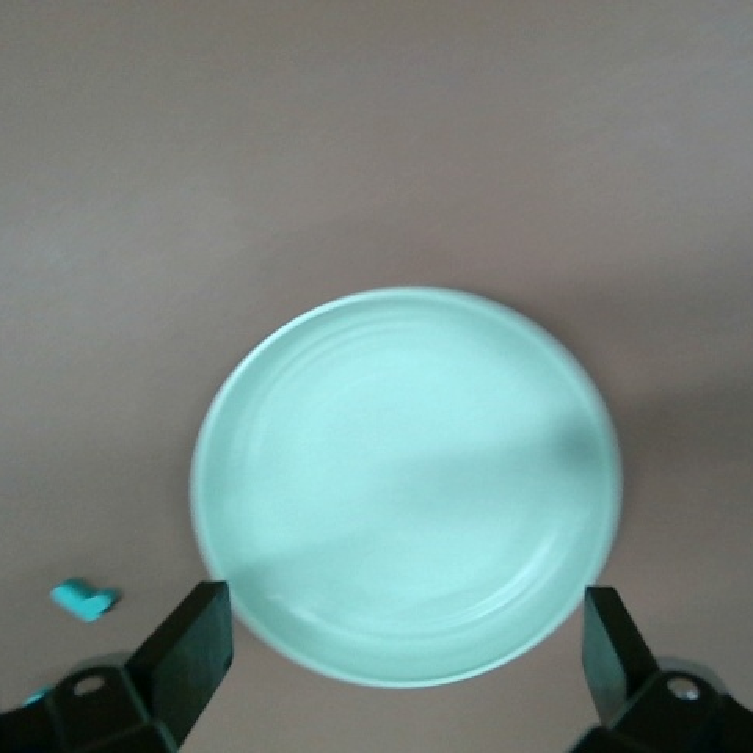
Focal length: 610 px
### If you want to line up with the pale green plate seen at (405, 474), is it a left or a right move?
Left.

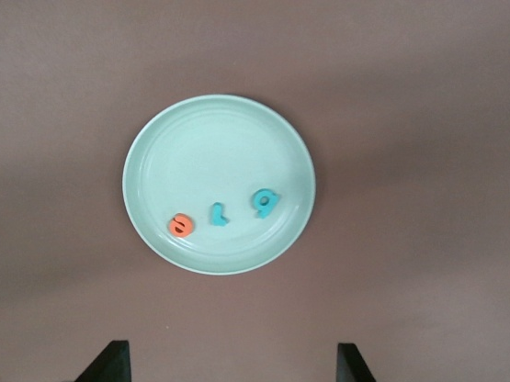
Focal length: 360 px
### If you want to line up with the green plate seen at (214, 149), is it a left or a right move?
Left.

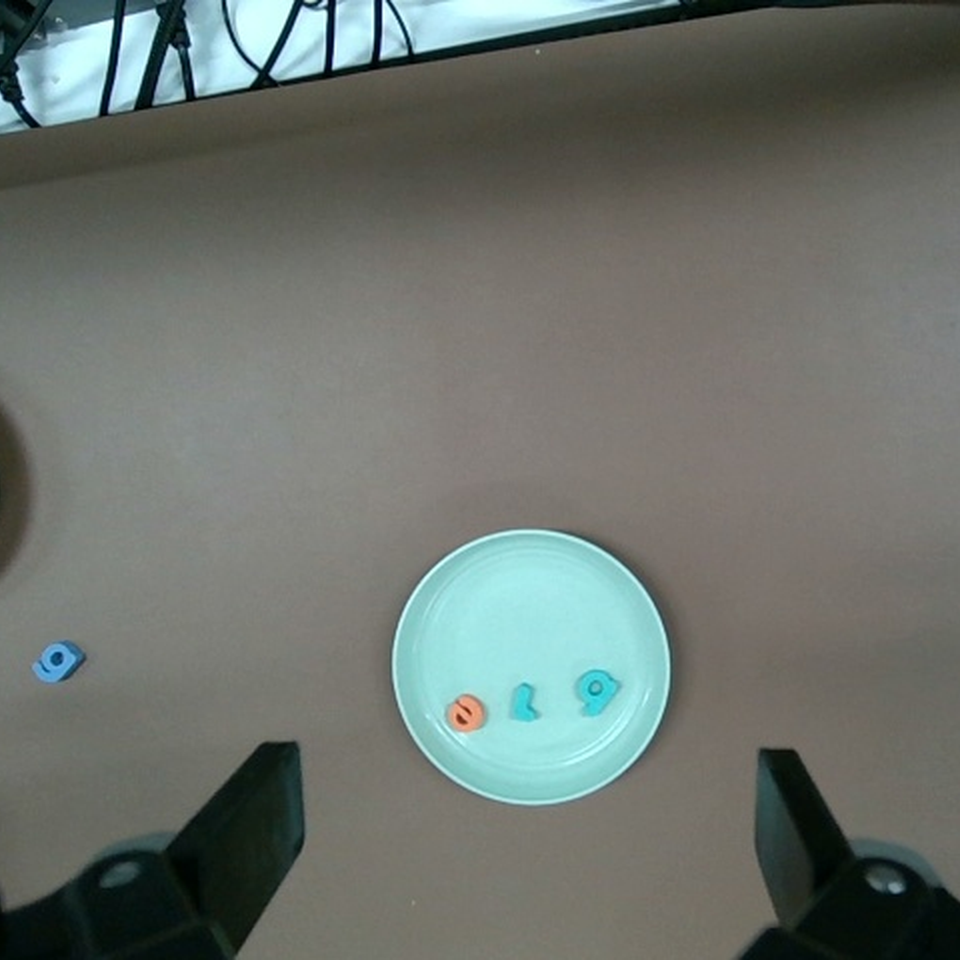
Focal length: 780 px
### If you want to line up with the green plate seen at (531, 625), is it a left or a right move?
Left.

